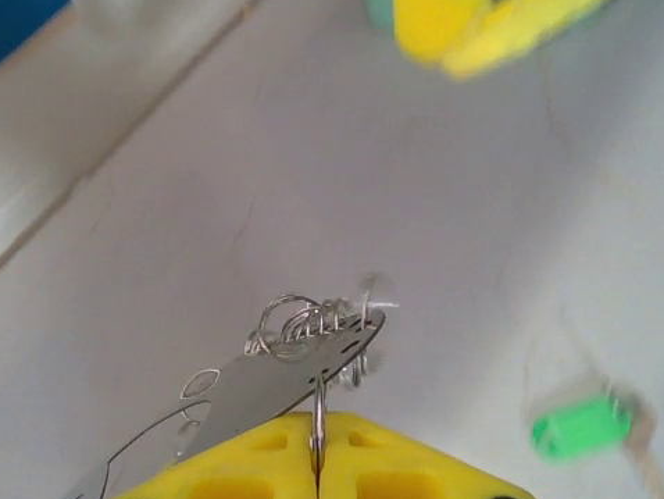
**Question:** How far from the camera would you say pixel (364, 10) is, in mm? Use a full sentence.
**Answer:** The camera is separated from pixel (364, 10) by 587 millimetres.

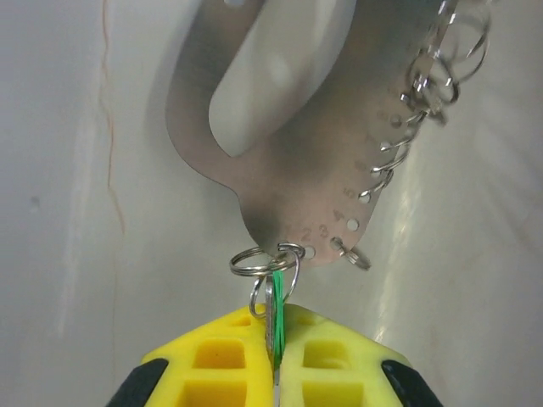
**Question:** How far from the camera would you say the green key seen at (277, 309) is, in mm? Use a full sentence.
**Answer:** The camera is separated from the green key seen at (277, 309) by 72 millimetres.

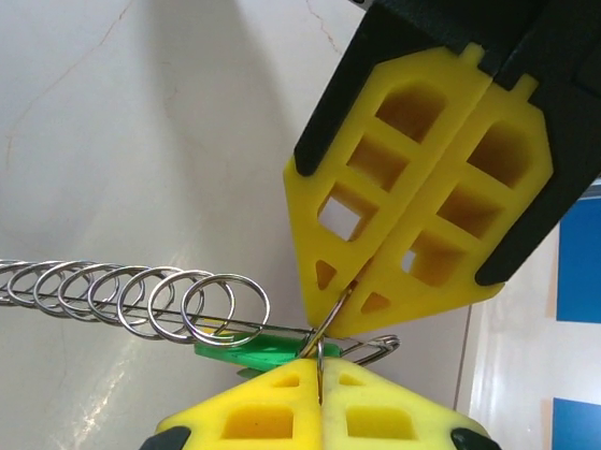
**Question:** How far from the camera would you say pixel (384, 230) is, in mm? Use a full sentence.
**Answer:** The camera is separated from pixel (384, 230) by 88 millimetres.

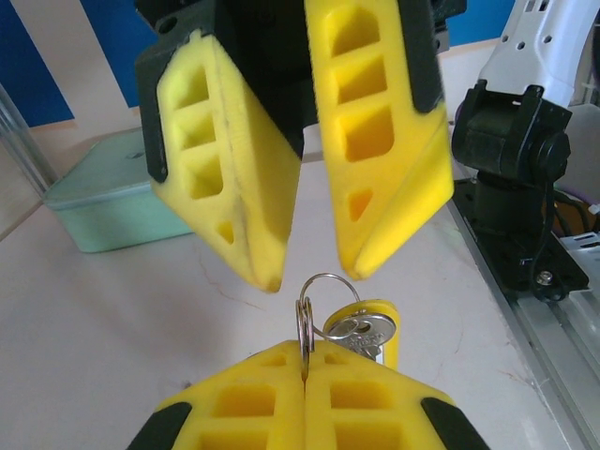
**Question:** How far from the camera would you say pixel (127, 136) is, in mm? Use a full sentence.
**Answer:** The camera is separated from pixel (127, 136) by 646 millimetres.

